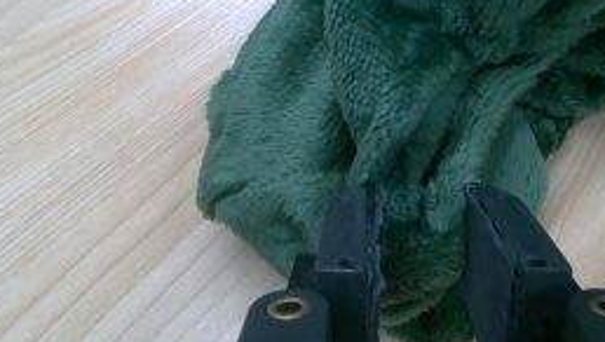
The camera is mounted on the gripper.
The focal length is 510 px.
what's the real distance the cloth at (x=458, y=69) to the spot at pixel (x=249, y=83)
Answer in centimetres. Tell me briefly.
roughly 5cm
How much farther than the cloth at (x=458, y=69) is the spot at pixel (x=181, y=228) from the camera in centimetres? Tell me briefly.
Roughly 8cm farther from the camera.
Guess how far the spot at pixel (x=249, y=83) is from the lens. Answer in centimetres. Answer in a sentence.
I'd say 13cm.
